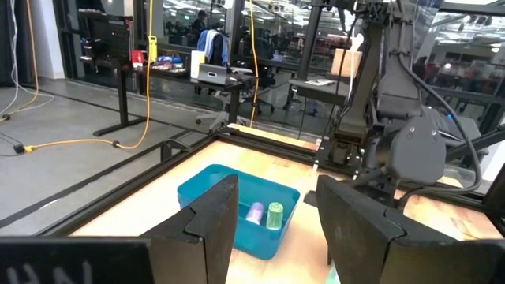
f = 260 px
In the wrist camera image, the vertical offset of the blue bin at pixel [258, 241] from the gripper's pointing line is 210 mm down.
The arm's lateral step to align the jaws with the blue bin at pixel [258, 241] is 5 mm left.
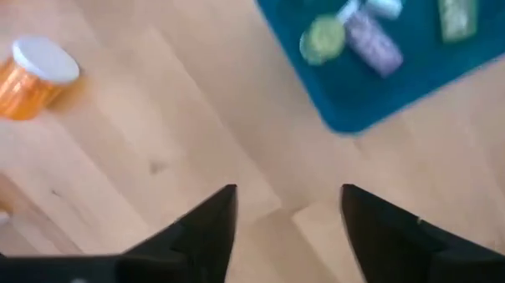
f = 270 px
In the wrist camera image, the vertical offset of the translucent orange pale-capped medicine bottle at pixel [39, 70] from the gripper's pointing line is 41 mm up.
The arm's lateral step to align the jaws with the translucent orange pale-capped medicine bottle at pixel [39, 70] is 192 mm left.
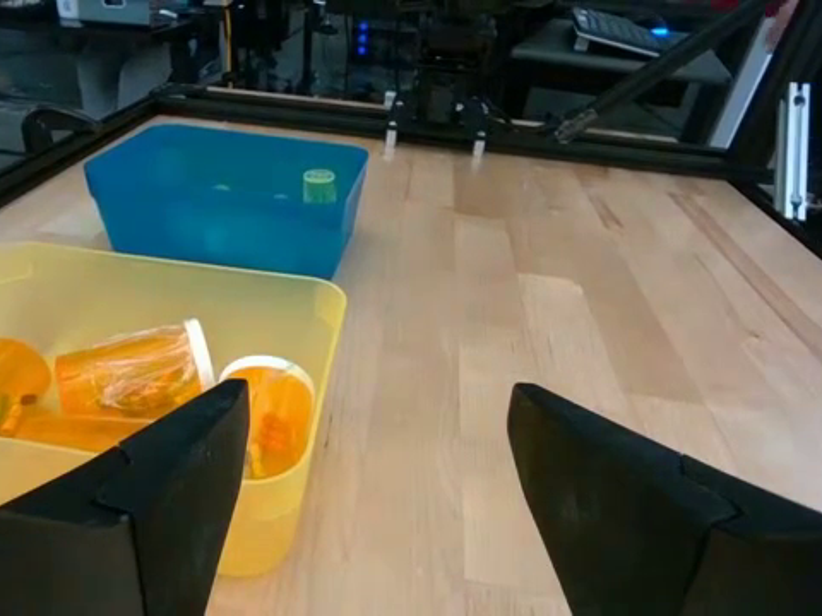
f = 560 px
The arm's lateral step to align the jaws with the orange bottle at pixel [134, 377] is 101 mm left.
